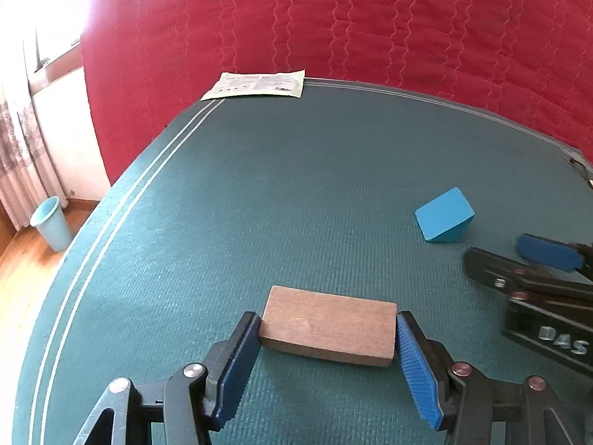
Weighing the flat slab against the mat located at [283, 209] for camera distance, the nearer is the flat slab.
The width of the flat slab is 0.029 m.
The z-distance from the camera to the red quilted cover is 0.332 m.
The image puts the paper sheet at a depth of 0.341 m.
